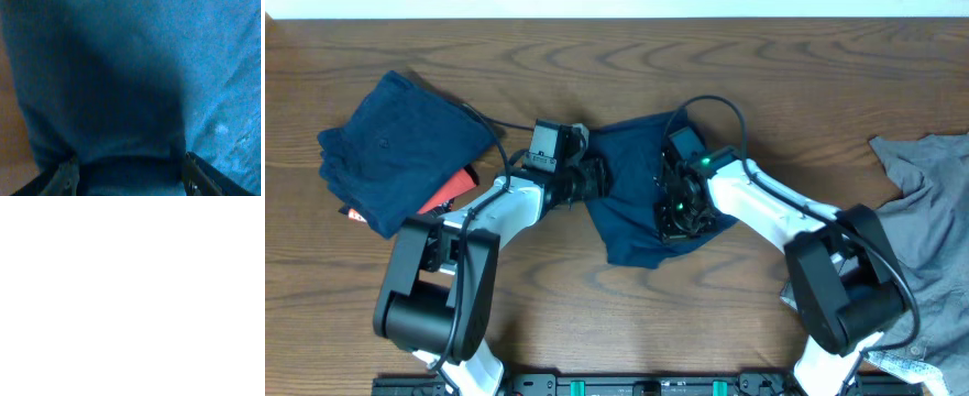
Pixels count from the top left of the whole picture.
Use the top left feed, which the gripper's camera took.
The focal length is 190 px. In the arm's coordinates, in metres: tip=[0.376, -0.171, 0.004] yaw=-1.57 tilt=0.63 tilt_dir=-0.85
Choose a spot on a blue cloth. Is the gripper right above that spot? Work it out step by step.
Blue cloth: pixel (134, 78)
Spot straight below the gripper: (119, 156)
Offset right in the picture ≈ 0.009 m
Offset up in the picture ≈ 0.043 m
Picture right, in the arm's axes = (cos(yaw), sin(yaw)) = (cos(-1.57), sin(-1.57)) = (0.001, -1.000)
Picture up, in the arm's axes = (-sin(yaw), cos(yaw)) = (1.000, 0.001)
Move = offset right * picture right + offset up * picture up = 0.009 * (0.001, -1.000) + 0.043 * (1.000, 0.001) = (0.043, -0.009) m
New position = tip + move = (0.376, -0.171) + (0.043, -0.009) = (0.419, -0.180) m
Length of the move = sqrt(0.043^2 + (-0.009)^2) = 0.044 m
Lined up (within 0.02 m)? 0.044 >= 0.02, so no
